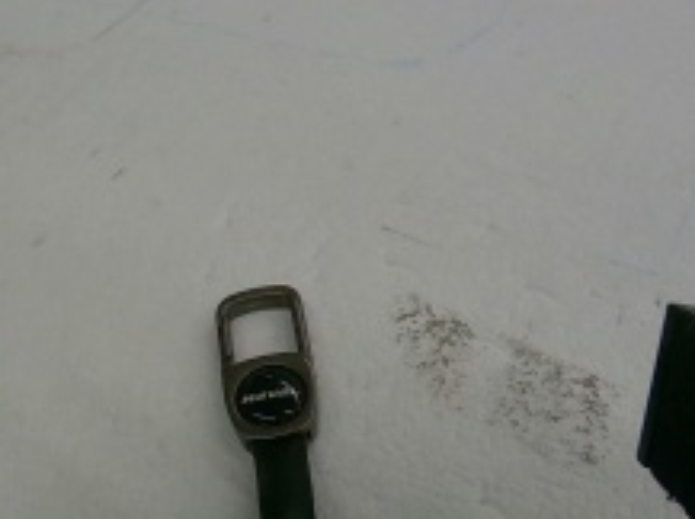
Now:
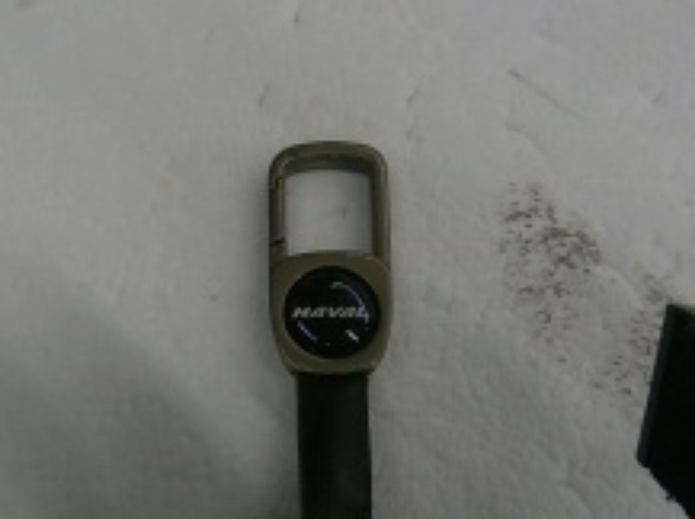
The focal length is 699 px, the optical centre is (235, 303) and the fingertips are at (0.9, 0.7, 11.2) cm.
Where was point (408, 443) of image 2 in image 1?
[351, 491]
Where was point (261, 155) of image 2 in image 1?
[211, 306]
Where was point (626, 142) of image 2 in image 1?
[473, 257]
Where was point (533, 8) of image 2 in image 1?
[390, 188]
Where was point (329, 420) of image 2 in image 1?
[279, 471]
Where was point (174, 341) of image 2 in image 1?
[158, 447]
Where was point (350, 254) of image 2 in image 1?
[281, 355]
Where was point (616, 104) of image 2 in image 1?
[461, 234]
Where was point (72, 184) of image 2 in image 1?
[73, 350]
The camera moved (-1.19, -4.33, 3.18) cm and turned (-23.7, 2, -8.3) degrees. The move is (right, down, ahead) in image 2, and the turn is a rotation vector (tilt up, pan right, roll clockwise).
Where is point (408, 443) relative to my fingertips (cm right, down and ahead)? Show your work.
Match in image 1: (351, 491)
Lens distortion: small
Without the rotation = (351, 491) rotated by (23.7, -2, 8.3) degrees = (316, 210)
Parallax in y = 210 - 443 = -233 px
Pixels from centre = 210 - 303 = -93 px
Depth = (focal length * move down - pixels from centre * move ahead) / parallax = (699 * (-4.33) - (-93) * 3.18) / (-233) = (-3026.67 - (-295.74)) / (-233) = -2730.93 / (-233) = 11.7 cm
Right of the camera = (x - centre x) * depth / focal length = (408 - 235) * 11.7 / 699 = 2.9 cm
Down from the camera = (y - centre y) * depth / focal length = (443 - 303) * 11.7 / 699 = 2.3 cm
From the fingertips = (right, down, depth) - fingertips = (2.9, 2.3, 11.7) - (0.9, 0.7, 11.2) = (2.0, 1.6, 0.5) cm
Between the fingers? maybe
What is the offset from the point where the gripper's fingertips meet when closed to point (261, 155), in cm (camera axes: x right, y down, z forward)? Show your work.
Match in image 1: (211, 306)
Lens distortion: small
Without the rotation = (211, 306) rotated by (23.7, -2, 8.3) degrees = (205, -5)
Parallax in y = -5 - 155 = -160 px
Pixels from centre = -5 - 303 = -308 px
Depth = (focal length * move down - pixels from centre * move ahead) / parallax = (699 * (-4.33) - (-308) * 3.18) / (-160) = (-3026.67 - (-979.44)) / (-160) = -2047.23 / (-160) = 12.8 cm
Right of the camera = (x - centre x) * depth / focal length = (261 - 235) * 12.8 / 699 = 0.5 cm
Down from the camera = (y - centre y) * depth / focal length = (155 - 303) * 12.8 / 699 = -2.7 cm
From the fingertips = (right, down, depth) - fingertips = (0.5, -2.7, 12.8) - (0.9, 0.7, 11.2) = (-0.4, -3.4, 1.6) cm
Between the fingers? no
